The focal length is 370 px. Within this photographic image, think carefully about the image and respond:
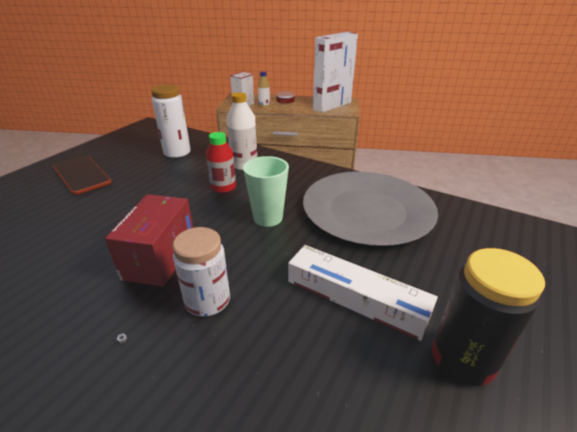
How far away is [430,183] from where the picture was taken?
253.8 centimetres

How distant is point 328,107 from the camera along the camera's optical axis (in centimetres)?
161.8

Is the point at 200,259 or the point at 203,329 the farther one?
the point at 203,329

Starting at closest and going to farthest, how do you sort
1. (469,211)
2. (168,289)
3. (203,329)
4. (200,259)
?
(200,259)
(203,329)
(168,289)
(469,211)

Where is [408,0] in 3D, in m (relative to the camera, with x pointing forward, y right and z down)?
(2.374, 0.766, -1.383)

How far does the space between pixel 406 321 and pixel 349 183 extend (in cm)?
35.9

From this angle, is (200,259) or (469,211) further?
(469,211)

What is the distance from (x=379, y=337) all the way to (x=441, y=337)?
79mm

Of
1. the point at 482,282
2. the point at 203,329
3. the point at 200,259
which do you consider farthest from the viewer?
the point at 203,329

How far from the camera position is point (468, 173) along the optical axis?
2.656m

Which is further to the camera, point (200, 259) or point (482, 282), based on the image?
point (200, 259)

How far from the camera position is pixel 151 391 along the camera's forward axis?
403mm

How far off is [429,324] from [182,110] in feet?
2.162

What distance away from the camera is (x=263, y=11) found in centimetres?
251.2

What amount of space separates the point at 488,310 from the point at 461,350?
0.224ft

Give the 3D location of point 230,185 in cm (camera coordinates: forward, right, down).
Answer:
(74.1, -11.7, -6.1)

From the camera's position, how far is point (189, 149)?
876 millimetres

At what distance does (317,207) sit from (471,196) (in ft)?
6.783

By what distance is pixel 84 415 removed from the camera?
1.252ft

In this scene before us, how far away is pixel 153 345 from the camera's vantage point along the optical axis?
0.451 meters

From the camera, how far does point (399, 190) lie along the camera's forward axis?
728 millimetres

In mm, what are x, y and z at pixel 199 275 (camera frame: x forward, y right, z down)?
(437, -106, 71)

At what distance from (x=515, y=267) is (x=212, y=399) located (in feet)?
1.108
